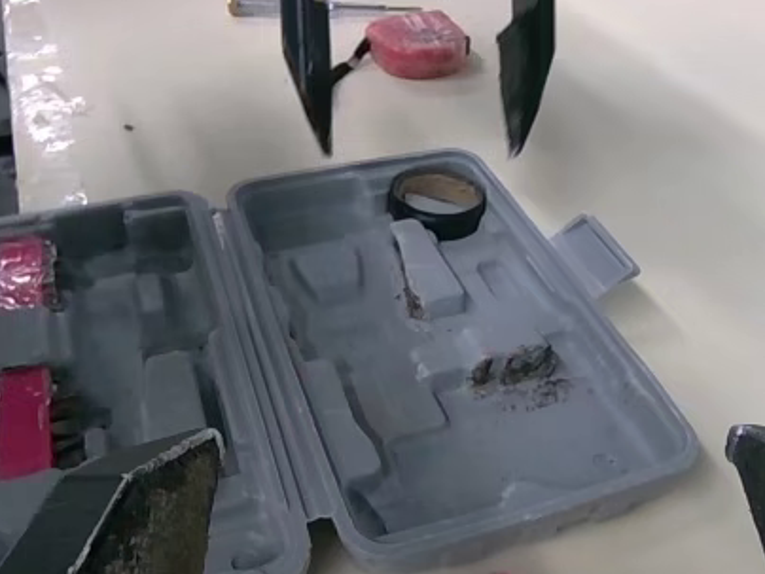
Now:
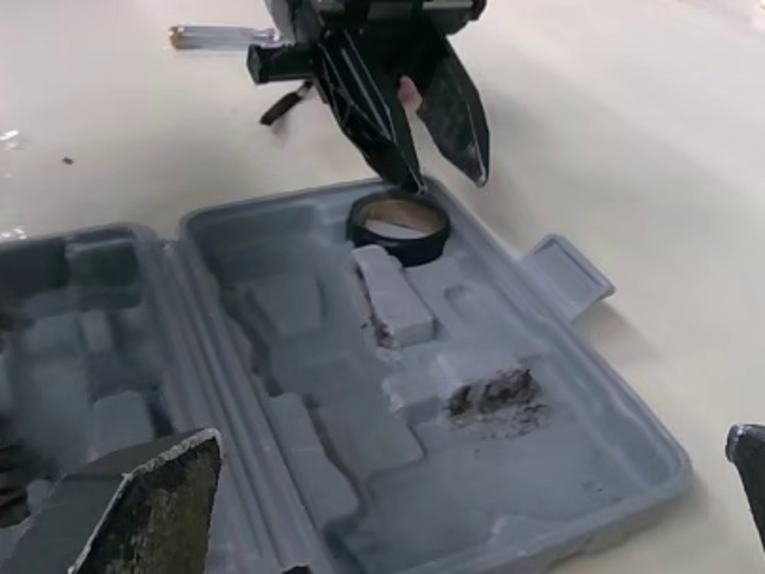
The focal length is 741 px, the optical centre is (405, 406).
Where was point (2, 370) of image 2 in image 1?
[65, 327]
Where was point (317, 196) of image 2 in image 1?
[360, 169]
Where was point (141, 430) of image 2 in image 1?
[186, 388]
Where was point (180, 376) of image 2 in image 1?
[224, 338]
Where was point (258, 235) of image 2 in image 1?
[302, 206]
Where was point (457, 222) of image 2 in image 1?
[493, 198]
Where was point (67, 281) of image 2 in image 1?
[124, 245]
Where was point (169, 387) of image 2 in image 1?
[214, 348]
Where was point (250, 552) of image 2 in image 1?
[280, 502]
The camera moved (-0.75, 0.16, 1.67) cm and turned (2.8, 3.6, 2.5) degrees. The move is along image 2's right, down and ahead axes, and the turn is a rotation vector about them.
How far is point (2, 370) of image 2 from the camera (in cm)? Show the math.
Same point in image 1: (65, 327)
Lens distortion: small
Corrected for the turn = (65, 327) rotated by (-2.8, -3.6, -2.5) degrees = (6, 378)
Disparity in y = 378 − 370 = 8 px, too small to triangulate
Depth by eye ≈ 24.3 cm
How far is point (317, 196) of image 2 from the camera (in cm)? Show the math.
Same point in image 1: (360, 169)
Lens distortion: small
Corrected for the turn = (360, 169) rotated by (-2.8, -3.6, -2.5) degrees = (305, 210)
Disparity in y = 210 − 196 = 14 px
Pixels from centre = 210 − 406 = -196 px
Depth = (focal length × move down − pixels from centre × move ahead) / disparity = (741 × 0.16 − (-196) × 1.67) / 14 = (118.56 − (-327.32)) / 14 = 445.88 / 14 = 31.8 cm
